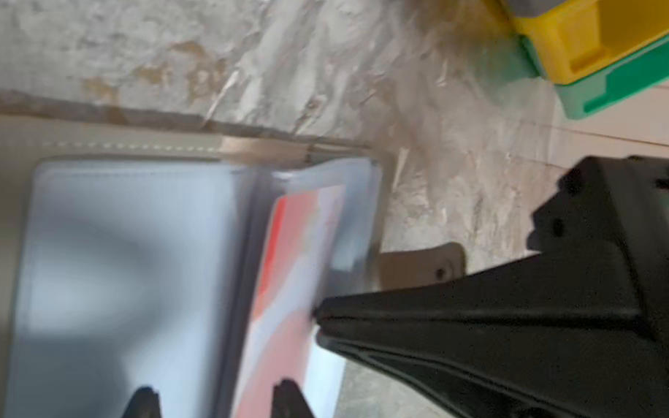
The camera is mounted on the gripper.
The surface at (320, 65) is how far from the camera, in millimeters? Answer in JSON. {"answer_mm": 144}
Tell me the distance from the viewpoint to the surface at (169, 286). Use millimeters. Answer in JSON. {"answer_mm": 104}
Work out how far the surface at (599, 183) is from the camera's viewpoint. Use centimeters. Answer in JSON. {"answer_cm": 17}
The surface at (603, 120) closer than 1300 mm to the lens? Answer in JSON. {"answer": true}
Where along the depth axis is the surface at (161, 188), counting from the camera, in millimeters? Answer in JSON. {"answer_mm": 96}
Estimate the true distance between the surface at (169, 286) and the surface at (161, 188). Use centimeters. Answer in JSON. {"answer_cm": 2}
